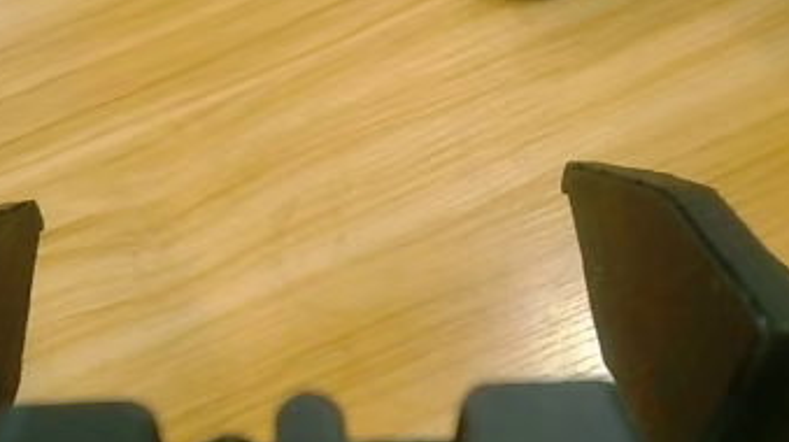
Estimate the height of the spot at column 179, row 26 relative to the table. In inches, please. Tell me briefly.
It's 0.0 inches up.
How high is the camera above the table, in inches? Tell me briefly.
The camera is at 11.4 inches.
